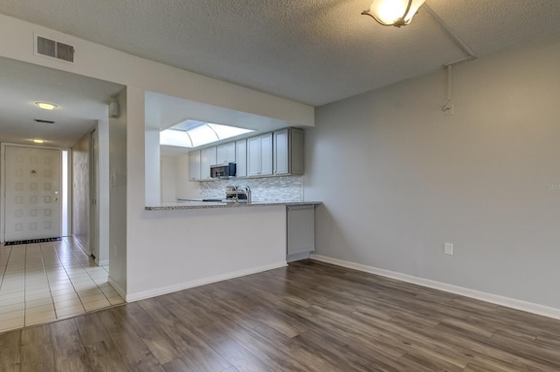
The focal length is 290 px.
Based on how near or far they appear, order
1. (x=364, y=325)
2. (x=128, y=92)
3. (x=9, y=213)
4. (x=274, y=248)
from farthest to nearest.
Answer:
(x=9, y=213) → (x=274, y=248) → (x=128, y=92) → (x=364, y=325)

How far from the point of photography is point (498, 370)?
180 cm

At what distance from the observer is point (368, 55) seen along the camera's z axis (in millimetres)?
2879

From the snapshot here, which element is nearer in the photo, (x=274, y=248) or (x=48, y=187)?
(x=274, y=248)

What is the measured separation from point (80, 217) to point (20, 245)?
124 centimetres

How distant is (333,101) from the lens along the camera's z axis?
4.33 m

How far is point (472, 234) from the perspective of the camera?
9.97 ft

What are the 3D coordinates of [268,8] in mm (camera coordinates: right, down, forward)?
(-85, -1310, 2110)

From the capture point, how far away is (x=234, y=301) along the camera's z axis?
280 centimetres

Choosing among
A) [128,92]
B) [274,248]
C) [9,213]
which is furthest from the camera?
[9,213]

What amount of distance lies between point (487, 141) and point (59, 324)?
4.22 metres

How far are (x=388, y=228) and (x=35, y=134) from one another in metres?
6.08

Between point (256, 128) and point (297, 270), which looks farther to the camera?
point (256, 128)

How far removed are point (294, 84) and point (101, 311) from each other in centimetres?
317

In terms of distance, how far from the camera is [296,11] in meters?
2.14

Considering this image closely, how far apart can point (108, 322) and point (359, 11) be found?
3.16 meters

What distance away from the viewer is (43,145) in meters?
6.20

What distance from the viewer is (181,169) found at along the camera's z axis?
786cm

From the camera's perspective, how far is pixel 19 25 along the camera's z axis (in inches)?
85.5

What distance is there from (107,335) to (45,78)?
2298mm

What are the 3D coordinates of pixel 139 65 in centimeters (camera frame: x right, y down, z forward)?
(-141, -121, 282)

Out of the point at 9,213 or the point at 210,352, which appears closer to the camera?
the point at 210,352

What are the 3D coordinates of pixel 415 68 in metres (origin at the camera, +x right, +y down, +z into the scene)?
(1.49, -1.29, 3.20)
